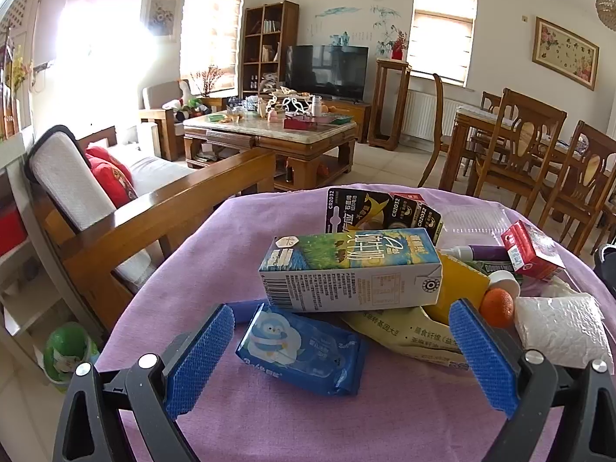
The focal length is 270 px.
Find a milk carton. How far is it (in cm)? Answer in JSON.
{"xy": [350, 271], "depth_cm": 15.8}
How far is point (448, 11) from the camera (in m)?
2.288
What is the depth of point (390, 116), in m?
3.037
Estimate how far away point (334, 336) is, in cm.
16.2
